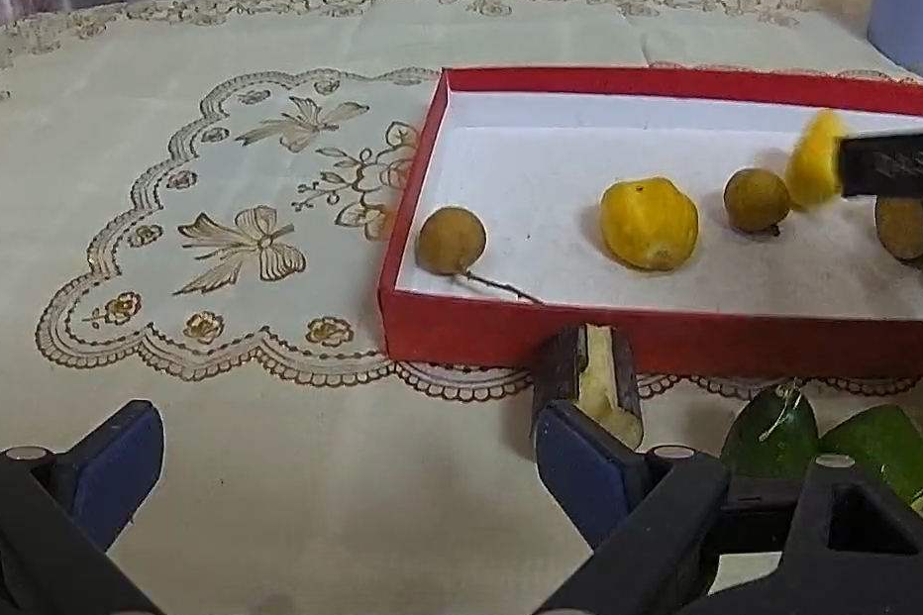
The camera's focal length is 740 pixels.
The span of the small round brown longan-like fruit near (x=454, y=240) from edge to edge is 3 cm.
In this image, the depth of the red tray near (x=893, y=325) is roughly 20 cm.
